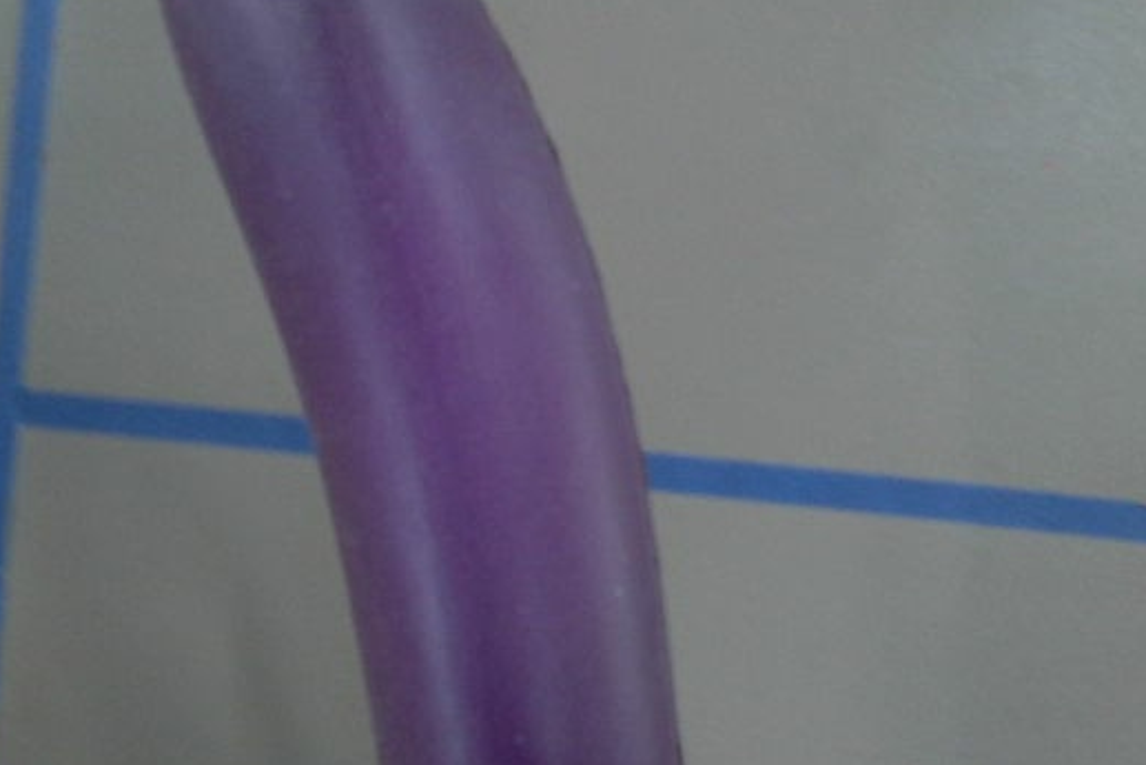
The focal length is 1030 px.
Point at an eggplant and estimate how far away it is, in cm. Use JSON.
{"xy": [384, 156], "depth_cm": 10.4}
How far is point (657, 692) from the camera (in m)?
0.12
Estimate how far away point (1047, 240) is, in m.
0.27
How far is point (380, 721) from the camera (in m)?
0.12
